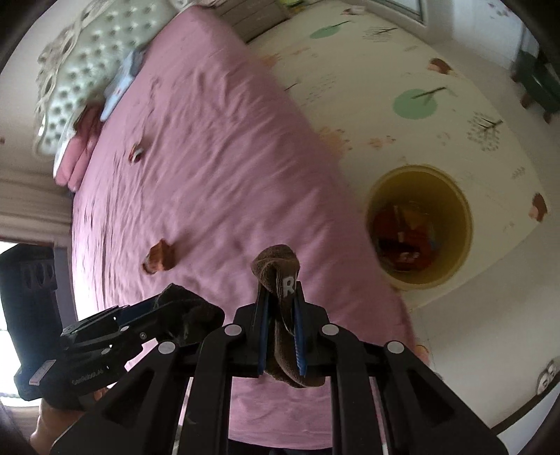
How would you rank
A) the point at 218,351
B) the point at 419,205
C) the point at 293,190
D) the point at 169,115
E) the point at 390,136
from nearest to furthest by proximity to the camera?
the point at 218,351 < the point at 293,190 < the point at 169,115 < the point at 419,205 < the point at 390,136

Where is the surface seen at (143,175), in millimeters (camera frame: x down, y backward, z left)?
(-157, -470, 358)

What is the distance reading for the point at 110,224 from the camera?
1.942ft

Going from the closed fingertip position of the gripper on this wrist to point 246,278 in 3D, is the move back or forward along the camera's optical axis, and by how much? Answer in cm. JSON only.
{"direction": "forward", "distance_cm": 15.8}

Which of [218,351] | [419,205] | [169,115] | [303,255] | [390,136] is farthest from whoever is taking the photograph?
[390,136]

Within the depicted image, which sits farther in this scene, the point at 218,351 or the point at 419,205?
the point at 419,205

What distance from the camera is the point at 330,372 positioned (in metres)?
0.07

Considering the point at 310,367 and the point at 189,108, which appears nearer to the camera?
the point at 310,367

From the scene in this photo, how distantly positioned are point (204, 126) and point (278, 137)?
0.582 feet

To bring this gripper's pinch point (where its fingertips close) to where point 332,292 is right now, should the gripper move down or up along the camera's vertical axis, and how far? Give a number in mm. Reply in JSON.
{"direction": "down", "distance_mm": 29}

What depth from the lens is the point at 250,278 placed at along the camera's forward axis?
11.25 inches

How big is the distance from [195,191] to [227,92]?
0.712ft

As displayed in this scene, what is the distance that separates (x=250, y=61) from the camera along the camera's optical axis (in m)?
0.39

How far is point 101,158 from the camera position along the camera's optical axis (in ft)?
2.73

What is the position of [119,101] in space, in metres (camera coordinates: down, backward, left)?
(-0.890, -0.915, 1.062)

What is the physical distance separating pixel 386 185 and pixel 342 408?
0.52 m

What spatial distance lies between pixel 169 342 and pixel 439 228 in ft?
2.40

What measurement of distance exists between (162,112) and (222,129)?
1.000 feet

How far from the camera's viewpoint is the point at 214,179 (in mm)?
340

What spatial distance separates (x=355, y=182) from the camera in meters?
0.74

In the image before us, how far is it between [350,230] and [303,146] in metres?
0.14

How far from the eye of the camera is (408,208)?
0.57 metres

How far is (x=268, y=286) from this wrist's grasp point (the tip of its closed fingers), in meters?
0.03

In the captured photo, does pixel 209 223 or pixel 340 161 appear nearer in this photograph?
pixel 209 223

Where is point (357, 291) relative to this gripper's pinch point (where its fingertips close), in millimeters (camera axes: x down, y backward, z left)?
(28, -100, -89)

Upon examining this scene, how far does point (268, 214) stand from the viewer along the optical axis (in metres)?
0.28

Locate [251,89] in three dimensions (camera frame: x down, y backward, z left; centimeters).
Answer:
(-28.1, -34.2, 5.3)
